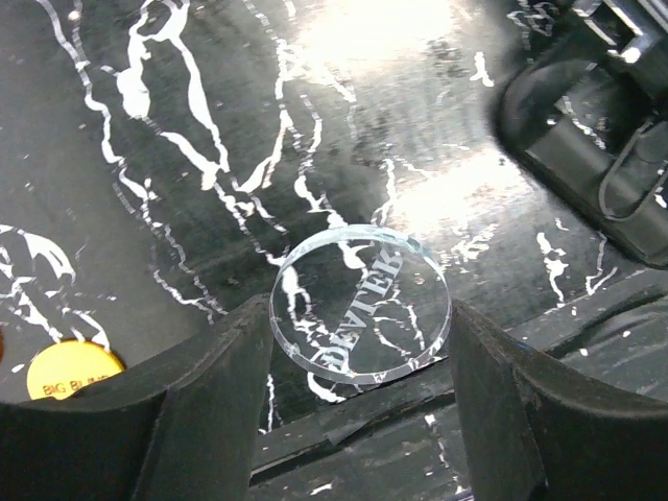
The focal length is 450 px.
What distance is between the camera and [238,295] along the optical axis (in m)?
0.23

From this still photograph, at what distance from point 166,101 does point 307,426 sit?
186 millimetres

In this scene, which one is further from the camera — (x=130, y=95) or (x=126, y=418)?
(x=130, y=95)

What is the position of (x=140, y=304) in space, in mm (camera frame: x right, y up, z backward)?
(-97, -27, -234)

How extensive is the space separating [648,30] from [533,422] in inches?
6.70

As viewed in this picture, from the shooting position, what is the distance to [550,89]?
0.605 ft

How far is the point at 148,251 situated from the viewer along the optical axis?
227 millimetres

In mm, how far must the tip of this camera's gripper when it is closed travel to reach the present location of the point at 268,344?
32

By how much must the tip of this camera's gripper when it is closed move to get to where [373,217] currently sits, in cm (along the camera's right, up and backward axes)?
(1.1, 3.5, -7.6)

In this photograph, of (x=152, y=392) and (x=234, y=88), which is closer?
(x=152, y=392)

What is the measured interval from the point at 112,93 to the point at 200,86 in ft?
0.13

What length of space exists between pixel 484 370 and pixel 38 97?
22.1 centimetres

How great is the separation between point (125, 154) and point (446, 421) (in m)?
0.22

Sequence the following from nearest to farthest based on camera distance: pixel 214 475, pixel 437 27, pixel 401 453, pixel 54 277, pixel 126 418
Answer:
pixel 126 418, pixel 214 475, pixel 437 27, pixel 54 277, pixel 401 453

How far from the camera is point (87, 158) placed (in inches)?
8.51

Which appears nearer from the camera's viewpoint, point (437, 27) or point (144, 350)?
point (437, 27)

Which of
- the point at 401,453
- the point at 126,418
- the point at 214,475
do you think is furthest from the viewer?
the point at 401,453

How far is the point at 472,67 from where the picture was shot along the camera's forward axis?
0.683 ft

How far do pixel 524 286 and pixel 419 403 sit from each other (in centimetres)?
9.0

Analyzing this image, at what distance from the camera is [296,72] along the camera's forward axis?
20.8 centimetres

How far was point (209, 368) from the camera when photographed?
0.288 feet

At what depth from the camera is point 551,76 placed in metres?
0.18

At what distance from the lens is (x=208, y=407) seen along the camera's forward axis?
0.276ft

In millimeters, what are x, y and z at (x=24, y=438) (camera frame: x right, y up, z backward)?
(-30, -18, -45)

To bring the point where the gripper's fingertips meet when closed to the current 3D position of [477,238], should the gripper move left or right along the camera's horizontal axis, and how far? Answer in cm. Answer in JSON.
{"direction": "right", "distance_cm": 6.6}

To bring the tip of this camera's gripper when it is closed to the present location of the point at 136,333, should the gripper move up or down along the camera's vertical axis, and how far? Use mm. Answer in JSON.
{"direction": "down", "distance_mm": 24}

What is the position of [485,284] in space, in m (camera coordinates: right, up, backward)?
(0.081, -0.018, -0.235)
